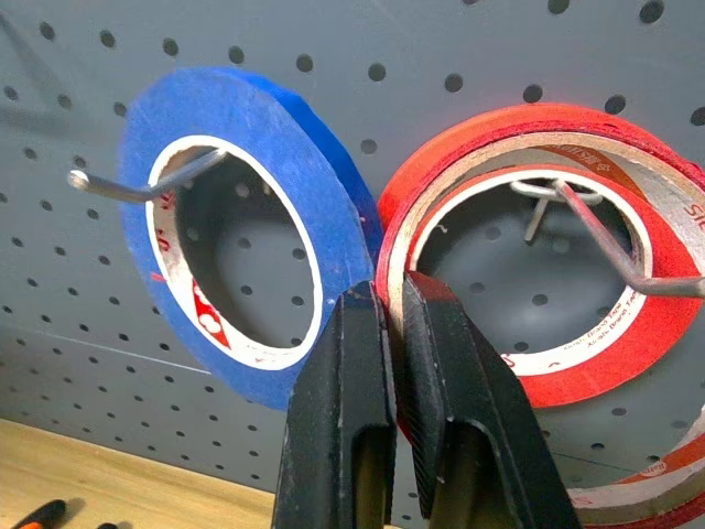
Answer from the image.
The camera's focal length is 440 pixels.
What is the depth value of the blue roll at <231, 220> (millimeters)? Its depth is about 168 millimeters.
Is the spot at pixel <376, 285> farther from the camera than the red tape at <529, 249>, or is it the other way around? The red tape at <529, 249>, it's more distant.
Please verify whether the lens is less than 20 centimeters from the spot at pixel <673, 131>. yes
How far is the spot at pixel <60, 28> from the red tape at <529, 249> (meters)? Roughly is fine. Approximately 0.18 meters.
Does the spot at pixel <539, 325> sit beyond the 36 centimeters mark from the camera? no
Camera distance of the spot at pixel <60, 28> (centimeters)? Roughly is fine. I'd estimate 15 centimeters.
